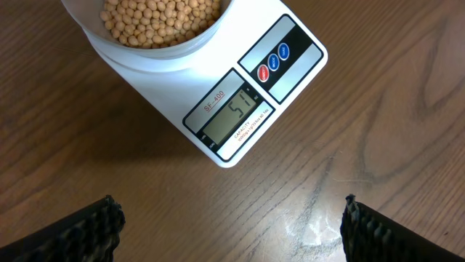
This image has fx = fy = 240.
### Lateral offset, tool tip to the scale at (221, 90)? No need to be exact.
left by 1 cm

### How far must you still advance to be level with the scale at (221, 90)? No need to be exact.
14 cm

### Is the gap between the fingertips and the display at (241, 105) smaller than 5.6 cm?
no

